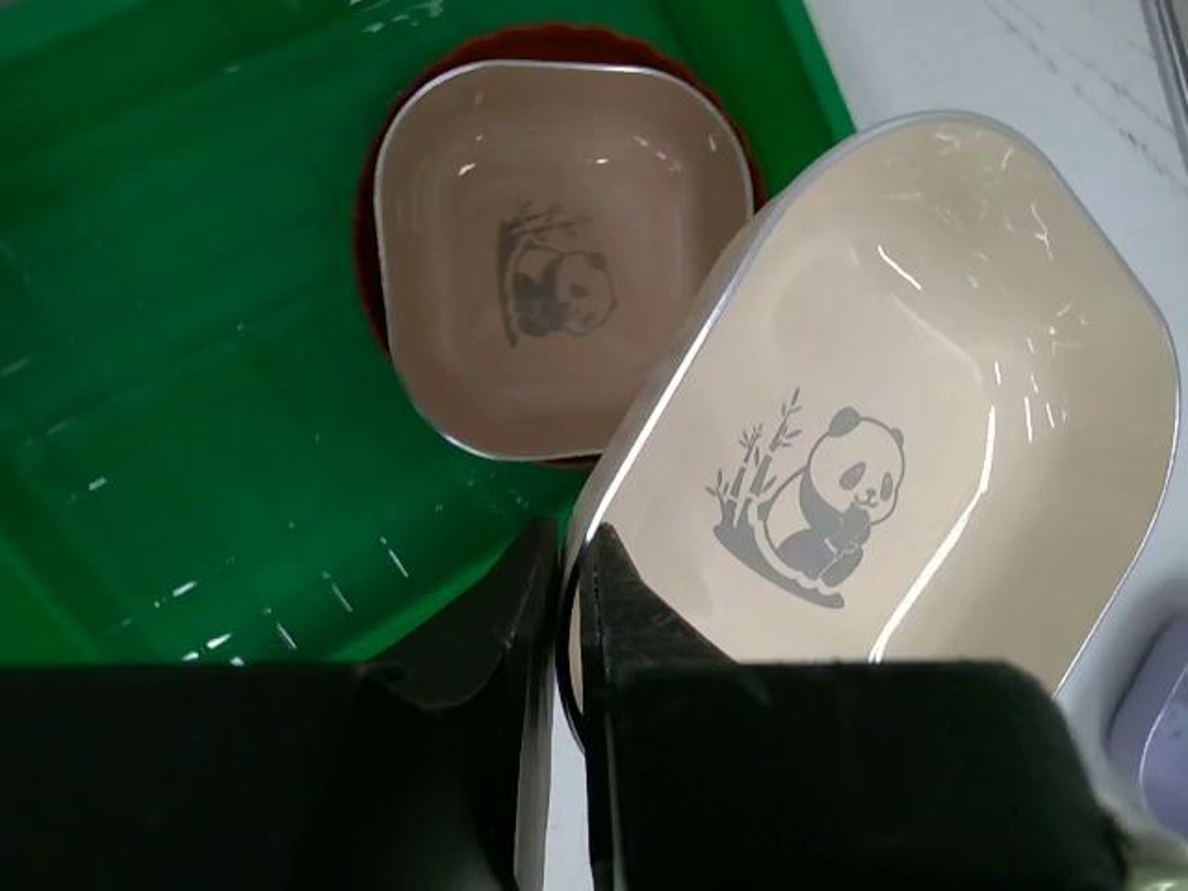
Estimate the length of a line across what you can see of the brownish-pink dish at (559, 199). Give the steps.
Physical size ≈ 14.6 cm
Edge pixels: (564, 64), (564, 457)
Apparent size = 457 − 64 = 393 px
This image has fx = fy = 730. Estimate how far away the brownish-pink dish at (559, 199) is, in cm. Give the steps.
Distance from the camera = focal length × physical size ÷ apparent size = 730 × 14.6 ÷ 393 = 27.1 cm
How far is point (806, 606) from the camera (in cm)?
18.0
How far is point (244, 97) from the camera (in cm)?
27.2
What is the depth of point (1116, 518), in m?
0.186
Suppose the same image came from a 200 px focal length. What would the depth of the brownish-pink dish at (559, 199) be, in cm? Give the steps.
Distance from the camera = focal length × physical size ÷ apparent size = 200 × 14.6 ÷ 393 = 7.4 cm
